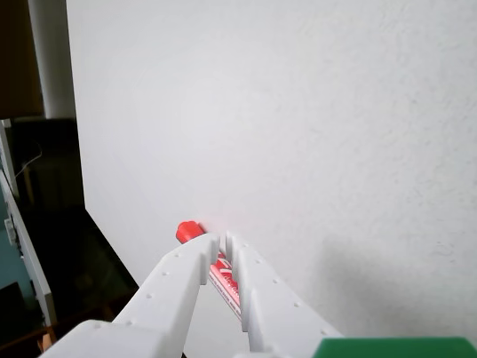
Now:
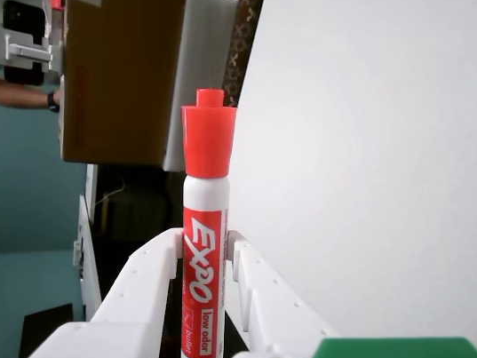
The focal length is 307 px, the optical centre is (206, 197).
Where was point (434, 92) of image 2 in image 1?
out of view
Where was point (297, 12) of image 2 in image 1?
out of view
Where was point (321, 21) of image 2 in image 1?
out of view
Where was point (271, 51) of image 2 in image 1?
out of view
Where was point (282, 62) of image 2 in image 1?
out of view
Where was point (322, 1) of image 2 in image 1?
out of view
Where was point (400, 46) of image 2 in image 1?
out of view
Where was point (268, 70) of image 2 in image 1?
out of view
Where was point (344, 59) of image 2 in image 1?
out of view
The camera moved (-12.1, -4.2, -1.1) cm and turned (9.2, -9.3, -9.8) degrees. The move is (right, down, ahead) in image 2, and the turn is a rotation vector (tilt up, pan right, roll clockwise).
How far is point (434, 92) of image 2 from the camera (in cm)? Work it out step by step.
Match in image 1: out of view, so can't triangulate
Depth by eye ≈ 19.5 cm
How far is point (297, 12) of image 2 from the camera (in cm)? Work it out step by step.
Match in image 1: out of view, so can't triangulate
Depth by eye ≈ 30.4 cm
